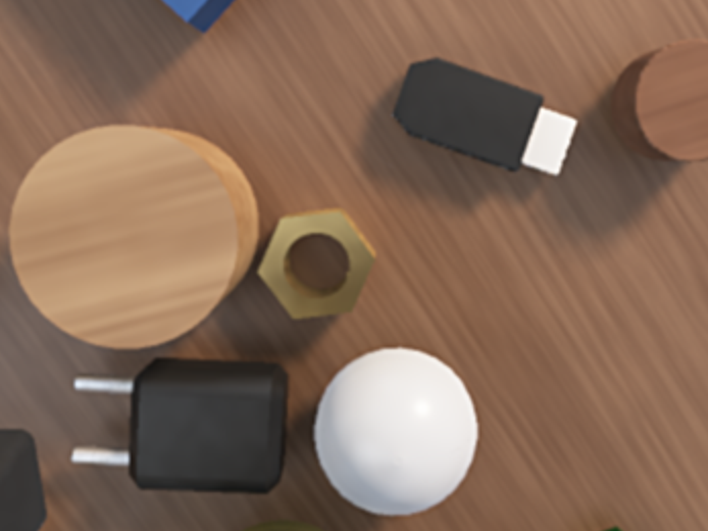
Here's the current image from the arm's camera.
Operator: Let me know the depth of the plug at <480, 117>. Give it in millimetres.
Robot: 197 mm
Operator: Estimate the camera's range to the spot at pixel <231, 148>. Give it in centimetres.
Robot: 21.1 cm
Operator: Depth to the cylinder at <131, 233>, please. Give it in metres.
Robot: 0.182 m
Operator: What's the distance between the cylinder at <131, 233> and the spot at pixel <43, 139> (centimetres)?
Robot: 5.0 cm
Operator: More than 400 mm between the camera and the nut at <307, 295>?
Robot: nope
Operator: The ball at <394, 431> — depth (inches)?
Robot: 7.1 in
